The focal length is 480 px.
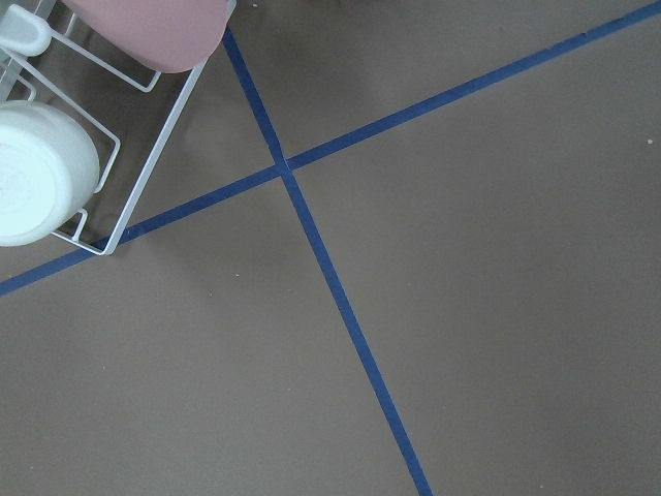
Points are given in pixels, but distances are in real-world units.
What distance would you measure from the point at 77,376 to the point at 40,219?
201mm

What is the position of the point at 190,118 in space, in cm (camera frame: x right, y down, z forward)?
(-11.2, -10.6, 38.4)

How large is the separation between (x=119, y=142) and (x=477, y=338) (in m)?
0.327

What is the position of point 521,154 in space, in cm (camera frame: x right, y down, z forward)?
(15.5, -7.8, 39.1)

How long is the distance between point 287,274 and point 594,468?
0.300 meters

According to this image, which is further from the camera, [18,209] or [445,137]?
[445,137]

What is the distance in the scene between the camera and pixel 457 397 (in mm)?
392

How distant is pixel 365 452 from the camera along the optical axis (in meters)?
0.391

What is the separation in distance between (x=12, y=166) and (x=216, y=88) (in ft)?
0.635

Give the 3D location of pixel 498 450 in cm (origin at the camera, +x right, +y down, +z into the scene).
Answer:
(13.8, 16.4, 39.3)

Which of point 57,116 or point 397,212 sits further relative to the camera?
point 397,212

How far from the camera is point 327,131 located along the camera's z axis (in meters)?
0.387

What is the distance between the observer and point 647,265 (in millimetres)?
395

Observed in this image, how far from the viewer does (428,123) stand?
1.277 feet

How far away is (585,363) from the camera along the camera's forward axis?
394 millimetres

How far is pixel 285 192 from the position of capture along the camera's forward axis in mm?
387

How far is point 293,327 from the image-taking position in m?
0.388

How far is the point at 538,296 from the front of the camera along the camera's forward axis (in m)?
0.393

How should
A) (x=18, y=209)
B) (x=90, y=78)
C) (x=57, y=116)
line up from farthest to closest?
1. (x=90, y=78)
2. (x=57, y=116)
3. (x=18, y=209)

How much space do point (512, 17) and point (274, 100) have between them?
8.11 inches

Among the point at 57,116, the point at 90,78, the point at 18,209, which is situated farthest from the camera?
the point at 90,78

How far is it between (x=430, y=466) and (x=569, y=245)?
8.43 inches

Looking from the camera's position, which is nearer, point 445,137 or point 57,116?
point 57,116
